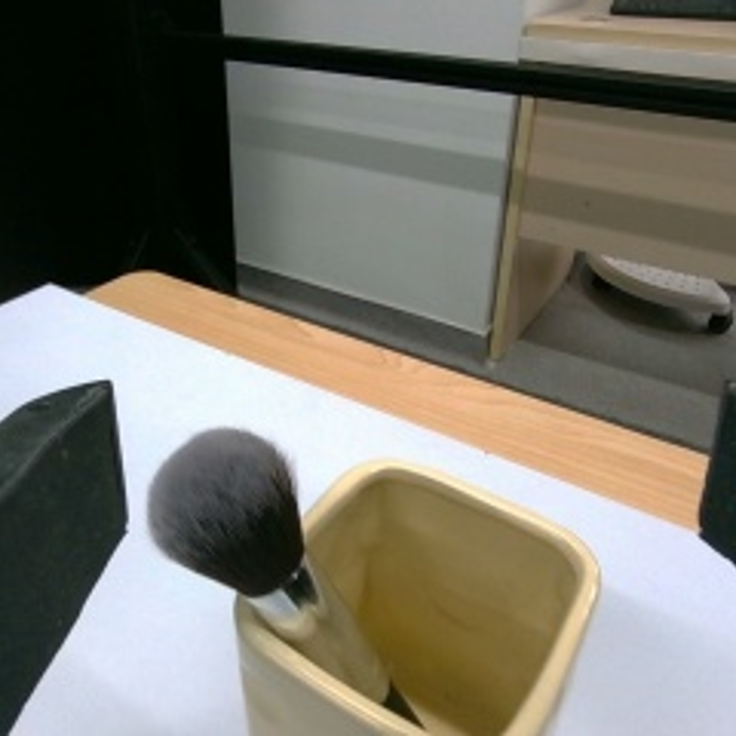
### Do you know how wide the fluffy dark brush at <222, 498> is?
around 1.4 inches

### the depth at the fluffy dark brush at <222, 498>?
around 5.7 inches

